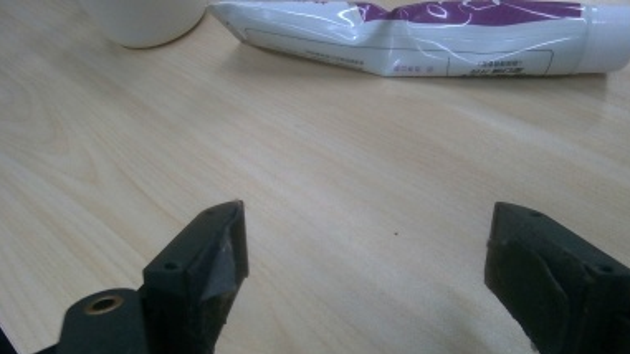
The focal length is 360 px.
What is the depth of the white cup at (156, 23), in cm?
21.1
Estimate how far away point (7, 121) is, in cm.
20.8
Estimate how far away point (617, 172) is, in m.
0.146
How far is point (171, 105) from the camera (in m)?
0.199
